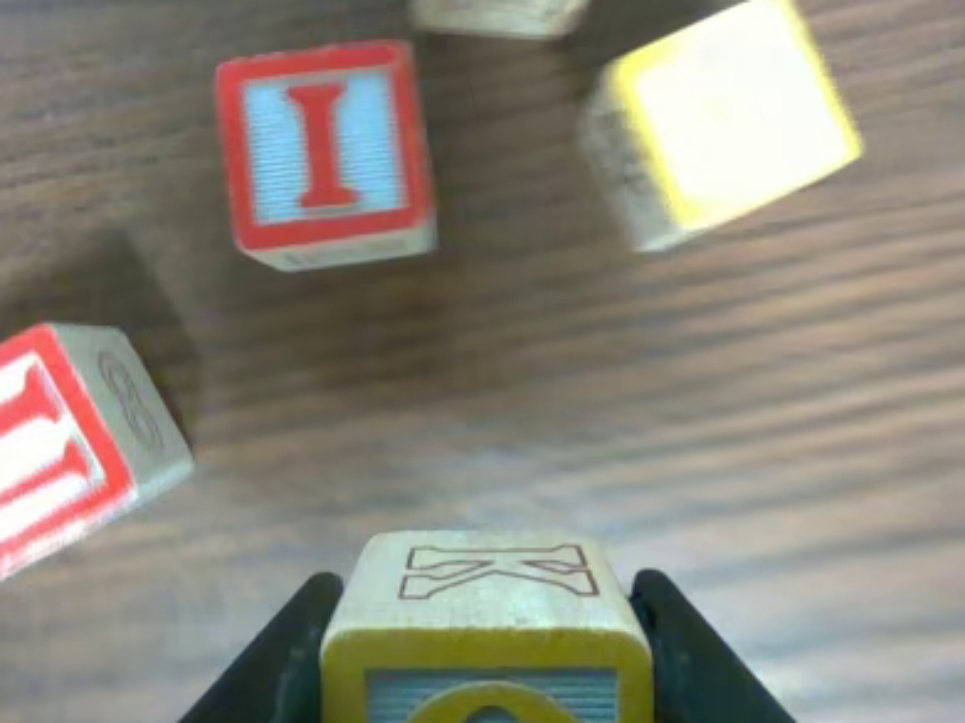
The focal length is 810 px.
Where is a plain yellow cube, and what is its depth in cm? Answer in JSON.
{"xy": [721, 119], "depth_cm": 12.7}
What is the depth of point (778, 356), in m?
0.16
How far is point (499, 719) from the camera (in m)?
0.07
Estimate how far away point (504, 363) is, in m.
0.15
